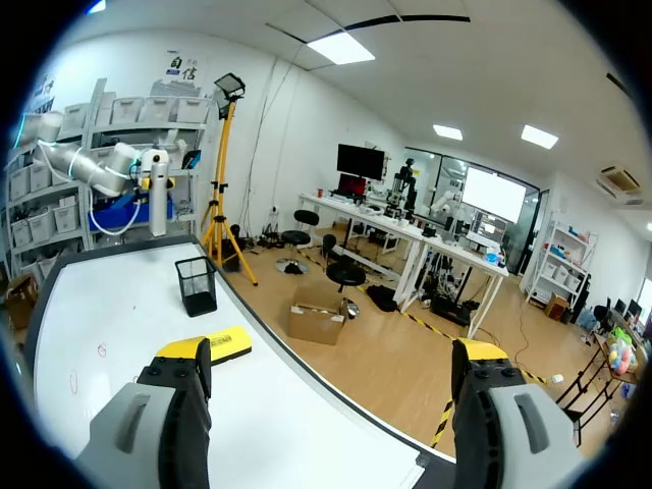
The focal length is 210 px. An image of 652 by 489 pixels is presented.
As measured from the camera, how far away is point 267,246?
2785 millimetres

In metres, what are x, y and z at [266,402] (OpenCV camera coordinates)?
(-0.095, 0.225, 0.245)

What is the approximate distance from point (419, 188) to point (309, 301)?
201.23 inches

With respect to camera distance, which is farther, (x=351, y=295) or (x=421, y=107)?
(x=421, y=107)

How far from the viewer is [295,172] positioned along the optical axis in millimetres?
3079

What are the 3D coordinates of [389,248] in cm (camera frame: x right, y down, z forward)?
(107.0, -2.1, 385.3)

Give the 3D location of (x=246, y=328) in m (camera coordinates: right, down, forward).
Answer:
(-0.170, 0.158, 0.383)

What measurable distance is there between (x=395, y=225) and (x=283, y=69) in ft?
8.50

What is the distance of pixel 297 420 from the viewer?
0.23 metres

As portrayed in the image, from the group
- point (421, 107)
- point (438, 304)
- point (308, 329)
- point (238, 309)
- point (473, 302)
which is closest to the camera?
point (238, 309)

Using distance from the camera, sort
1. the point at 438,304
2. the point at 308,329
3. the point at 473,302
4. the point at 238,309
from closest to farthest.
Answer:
the point at 238,309 < the point at 308,329 < the point at 438,304 < the point at 473,302

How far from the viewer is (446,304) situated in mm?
2072

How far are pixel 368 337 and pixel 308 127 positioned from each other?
2948 mm

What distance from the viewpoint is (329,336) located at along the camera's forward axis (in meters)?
1.34

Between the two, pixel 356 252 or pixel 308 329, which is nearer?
pixel 308 329

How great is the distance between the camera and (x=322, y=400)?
27.0cm

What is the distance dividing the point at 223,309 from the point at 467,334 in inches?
83.18

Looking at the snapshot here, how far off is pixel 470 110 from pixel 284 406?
3932 mm

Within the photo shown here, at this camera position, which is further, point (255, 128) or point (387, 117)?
point (387, 117)

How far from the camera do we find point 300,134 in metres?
2.85

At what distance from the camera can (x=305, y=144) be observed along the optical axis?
2.99 meters

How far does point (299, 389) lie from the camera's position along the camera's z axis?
283 mm

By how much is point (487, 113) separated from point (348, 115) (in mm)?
2474
